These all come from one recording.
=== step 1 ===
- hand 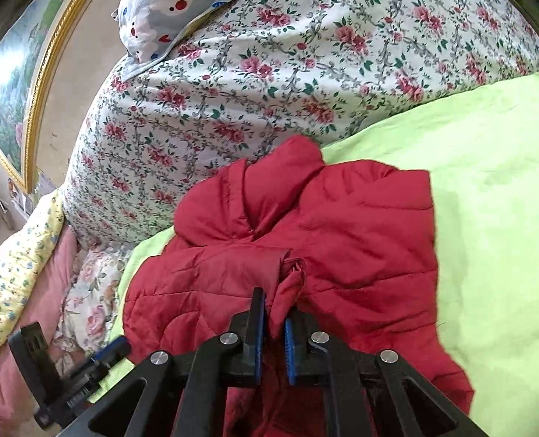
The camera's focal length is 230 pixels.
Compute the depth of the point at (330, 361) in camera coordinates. 60 mm
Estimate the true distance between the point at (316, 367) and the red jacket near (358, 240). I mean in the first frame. 109 mm
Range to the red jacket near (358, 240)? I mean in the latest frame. 154 mm
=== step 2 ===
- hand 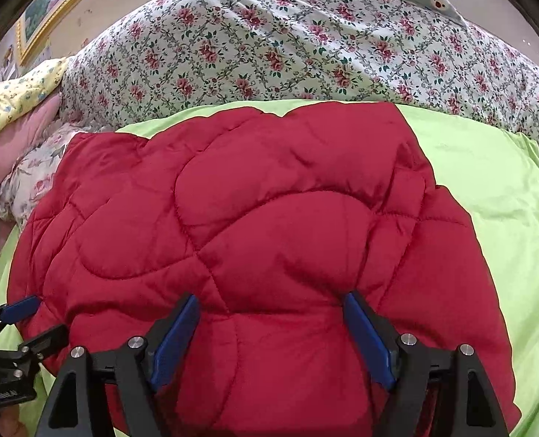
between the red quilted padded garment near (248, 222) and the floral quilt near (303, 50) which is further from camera the floral quilt
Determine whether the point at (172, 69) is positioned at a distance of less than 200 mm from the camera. no
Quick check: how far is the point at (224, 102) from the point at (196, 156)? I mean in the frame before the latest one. 116 mm
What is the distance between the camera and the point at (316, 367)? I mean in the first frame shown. 63 mm
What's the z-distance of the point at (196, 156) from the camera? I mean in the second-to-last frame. 377 mm
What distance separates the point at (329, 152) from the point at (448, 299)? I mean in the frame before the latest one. 255 mm
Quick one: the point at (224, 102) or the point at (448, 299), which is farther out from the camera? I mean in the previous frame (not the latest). the point at (224, 102)
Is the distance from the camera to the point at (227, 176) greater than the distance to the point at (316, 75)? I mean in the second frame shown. no
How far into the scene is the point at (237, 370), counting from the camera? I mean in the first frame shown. 61 mm
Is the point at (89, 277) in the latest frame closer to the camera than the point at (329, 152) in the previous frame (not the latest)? yes
